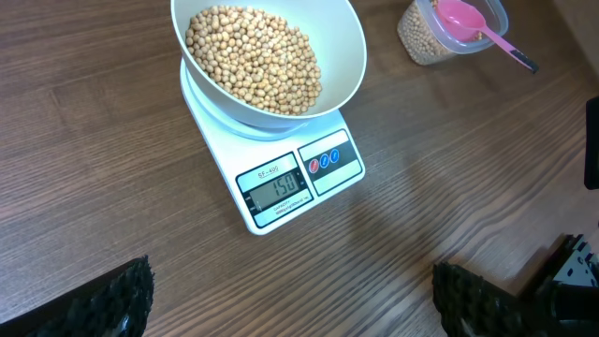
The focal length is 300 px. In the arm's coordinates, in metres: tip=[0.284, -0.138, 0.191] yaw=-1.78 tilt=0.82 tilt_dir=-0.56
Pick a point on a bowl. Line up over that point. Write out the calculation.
Bowl: at (325, 19)
Going straight down, the gripper lands at: (221, 266)
Offset right in the image ≈ 0.072 m
Offset up in the image ≈ 0.238 m
Image right, in the arm's axes = (cos(yaw), sin(yaw)) = (cos(-1.78), sin(-1.78)) = (-0.208, -0.978)
Image up, in the arm's axes = (-sin(yaw), cos(yaw)) = (0.978, -0.208)
Move = offset right × image right + offset up × image up = 0.072 × (-0.208, -0.978) + 0.238 × (0.978, -0.208) = (0.218, -0.120) m
Target = tip + move = (0.284, -0.138) + (0.218, -0.120) = (0.502, -0.258) m
Distance to move = √(0.218² + (-0.120)²) = 0.249 m
Lined up already (within 0.02 m)? 0.249 ≥ 0.02, so no
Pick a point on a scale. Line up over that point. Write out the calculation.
Scale: at (285, 167)
Going straight down, the gripper lands at: (221, 266)
Offset right in the image ≈ 0.053 m
Offset up in the image ≈ 0.097 m
Image right, in the arm's axes = (cos(yaw), sin(yaw)) = (cos(-1.78), sin(-1.78)) = (-0.208, -0.978)
Image up, in the arm's axes = (-sin(yaw), cos(yaw)) = (0.978, -0.208)
Move = offset right × image right + offset up × image up = 0.053 × (-0.208, -0.978) + 0.097 × (0.978, -0.208) = (0.084, -0.072) m
Target = tip + move = (0.284, -0.138) + (0.084, -0.072) = (0.368, -0.210) m
Distance to move = √(0.084² + (-0.072)²) = 0.111 m
Lined up already (within 0.02 m)? 0.111 ≥ 0.02, so no
